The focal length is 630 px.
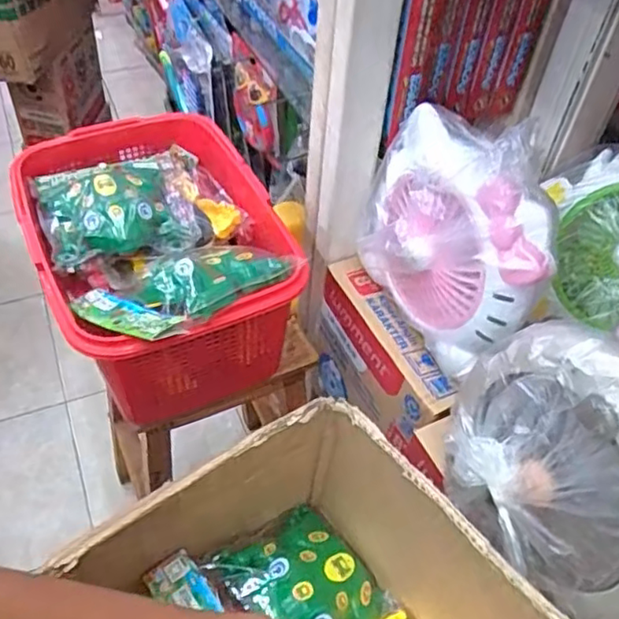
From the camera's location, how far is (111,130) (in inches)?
34.96

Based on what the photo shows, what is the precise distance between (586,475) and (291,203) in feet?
2.35

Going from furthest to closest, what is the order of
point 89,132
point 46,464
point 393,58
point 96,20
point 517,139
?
1. point 96,20
2. point 46,464
3. point 89,132
4. point 393,58
5. point 517,139

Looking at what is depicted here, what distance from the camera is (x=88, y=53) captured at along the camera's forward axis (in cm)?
154.2

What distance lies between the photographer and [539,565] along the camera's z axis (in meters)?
0.56

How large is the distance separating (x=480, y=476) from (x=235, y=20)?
34.28 inches

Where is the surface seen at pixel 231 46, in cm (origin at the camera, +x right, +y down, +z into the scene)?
(-14.7, -49.4, 119.0)

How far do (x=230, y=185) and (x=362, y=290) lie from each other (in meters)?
0.26

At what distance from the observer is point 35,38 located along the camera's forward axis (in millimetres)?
1400

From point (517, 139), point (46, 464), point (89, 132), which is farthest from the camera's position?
point (46, 464)

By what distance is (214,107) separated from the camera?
1.29m

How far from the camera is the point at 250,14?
3.441 feet

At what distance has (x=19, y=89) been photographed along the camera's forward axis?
1.53 m

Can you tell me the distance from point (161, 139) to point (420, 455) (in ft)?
1.84

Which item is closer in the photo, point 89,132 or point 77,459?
point 89,132

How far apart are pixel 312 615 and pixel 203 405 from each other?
0.35m

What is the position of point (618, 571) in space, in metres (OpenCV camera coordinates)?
(0.242, 0.205, 0.495)

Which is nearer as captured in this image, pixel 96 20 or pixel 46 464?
pixel 46 464

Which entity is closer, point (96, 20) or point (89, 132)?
point (89, 132)

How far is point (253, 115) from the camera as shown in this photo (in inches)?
48.91

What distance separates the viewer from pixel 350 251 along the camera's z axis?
2.851 feet

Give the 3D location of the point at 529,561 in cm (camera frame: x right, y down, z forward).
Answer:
(19.7, 22.5, 56.4)

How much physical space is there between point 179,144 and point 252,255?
0.26 m
